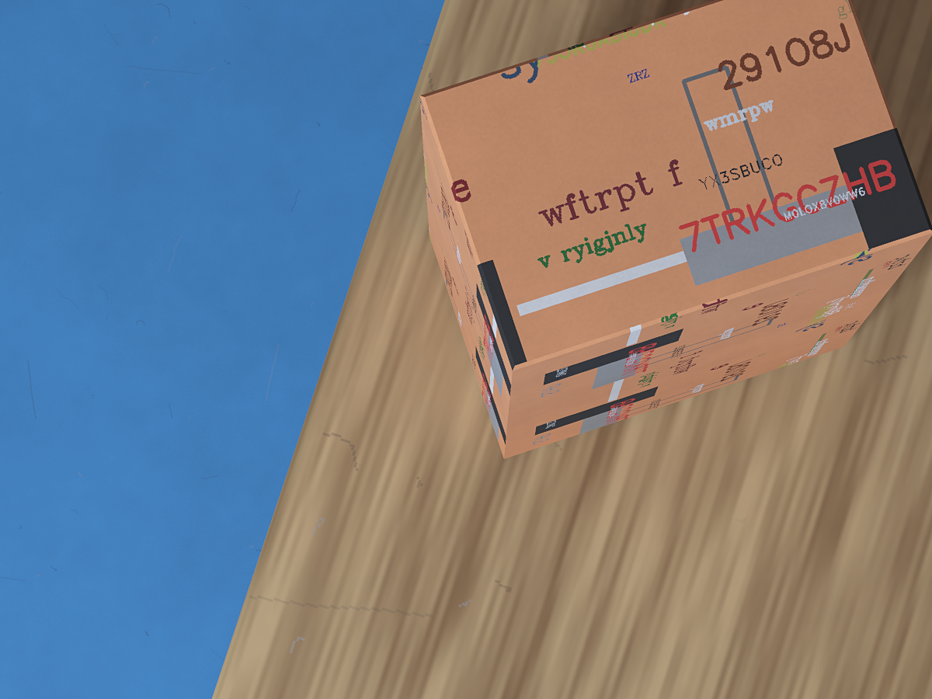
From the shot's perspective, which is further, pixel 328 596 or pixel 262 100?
pixel 262 100

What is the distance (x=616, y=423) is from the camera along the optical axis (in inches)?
32.84

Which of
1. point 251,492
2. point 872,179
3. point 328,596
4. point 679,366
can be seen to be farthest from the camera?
point 251,492

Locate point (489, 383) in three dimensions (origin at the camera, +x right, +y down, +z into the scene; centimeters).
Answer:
(0.6, 0.8, 77.9)

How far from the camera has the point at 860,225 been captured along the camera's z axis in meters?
0.673

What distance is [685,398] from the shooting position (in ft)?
2.728

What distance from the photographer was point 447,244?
2.499 feet

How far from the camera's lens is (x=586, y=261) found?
672 millimetres

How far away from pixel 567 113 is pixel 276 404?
0.965 m

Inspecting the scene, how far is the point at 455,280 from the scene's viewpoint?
2.563 feet

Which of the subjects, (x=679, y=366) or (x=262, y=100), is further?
(x=262, y=100)

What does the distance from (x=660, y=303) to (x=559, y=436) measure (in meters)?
0.157

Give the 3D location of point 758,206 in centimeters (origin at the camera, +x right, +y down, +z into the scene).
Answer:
(6.1, -3.0, 67.3)

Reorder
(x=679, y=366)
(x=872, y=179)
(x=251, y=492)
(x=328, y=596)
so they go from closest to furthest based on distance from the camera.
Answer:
(x=872, y=179) < (x=679, y=366) < (x=328, y=596) < (x=251, y=492)

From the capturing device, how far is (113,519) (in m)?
1.623

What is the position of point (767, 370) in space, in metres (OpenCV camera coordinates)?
(0.078, 0.005, 0.832)

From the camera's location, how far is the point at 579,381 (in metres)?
0.725

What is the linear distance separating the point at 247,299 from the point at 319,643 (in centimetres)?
82.2

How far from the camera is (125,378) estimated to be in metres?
1.633

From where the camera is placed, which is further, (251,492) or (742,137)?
(251,492)

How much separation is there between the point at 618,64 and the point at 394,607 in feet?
0.662

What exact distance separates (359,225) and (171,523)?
178mm

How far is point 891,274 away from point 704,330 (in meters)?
0.046
